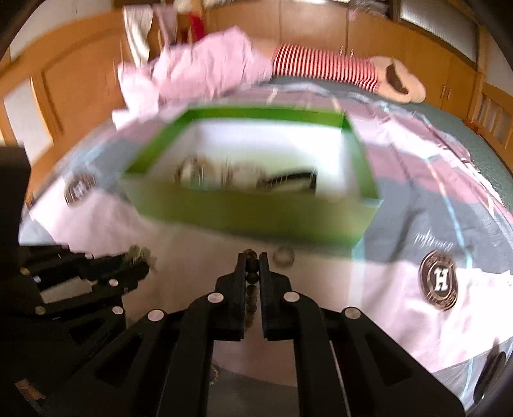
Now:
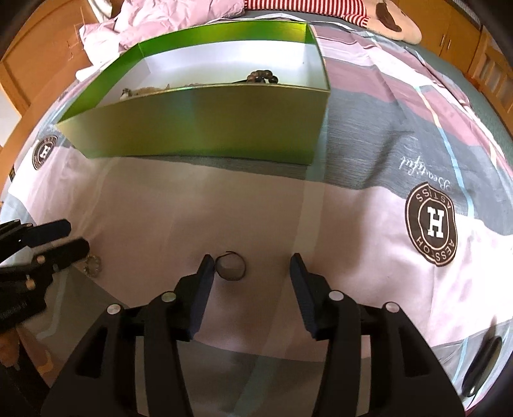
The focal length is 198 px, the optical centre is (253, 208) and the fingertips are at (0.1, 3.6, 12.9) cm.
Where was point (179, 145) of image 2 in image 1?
[240, 225]
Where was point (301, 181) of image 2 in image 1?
[348, 263]
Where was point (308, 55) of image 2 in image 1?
[346, 143]
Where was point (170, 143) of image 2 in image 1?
[231, 223]
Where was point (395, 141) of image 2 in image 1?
[412, 221]
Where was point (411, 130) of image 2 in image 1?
[423, 207]
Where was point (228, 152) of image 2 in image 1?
[285, 235]
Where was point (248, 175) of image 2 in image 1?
[305, 257]
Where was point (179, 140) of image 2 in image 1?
[241, 222]
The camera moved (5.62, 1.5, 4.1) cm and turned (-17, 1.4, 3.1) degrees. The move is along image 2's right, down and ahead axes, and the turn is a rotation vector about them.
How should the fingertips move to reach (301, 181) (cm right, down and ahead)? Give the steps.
Same point in image 1: (348, 263)
Lens distortion: too large to triangulate
Depth by eye ≈ 15.1 cm
Right of the camera ≈ 3.8 cm
Down from the camera ≈ -2.2 cm
Offset = (right, down, depth) − fingertips = (3.8, -2.2, 15.1) − (0.1, 3.6, 12.9) = (3.7, -5.8, 2.2) cm
Between the fingers? no
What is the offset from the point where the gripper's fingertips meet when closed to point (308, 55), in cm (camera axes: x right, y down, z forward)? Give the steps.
Same point in image 1: (346, 143)
Lens distortion: large, but it mostly cancels out here
Corrected for the turn = (346, 143) rotated by (17, -1.4, -3.1) degrees = (349, 64)
Shift in x = 349 − 308 = 41 px
Pixels from centre = 349 − 253 = 96 px
Depth = (focal length × move right − pixels from centre × move ahead) / shift = (198 × 5.62 − 96 × 4.1) / 41 = (1112.76 − 393.6) / 41 = 719.16 / 41 = 17.5 cm
Right of the camera ≈ 6.5 cm
Down from the camera ≈ -18.1 cm
Offset = (right, down, depth) − fingertips = (6.5, -18.1, 17.5) − (0.1, 3.6, 12.9) = (6.4, -21.7, 4.6) cm
Between the fingers? no
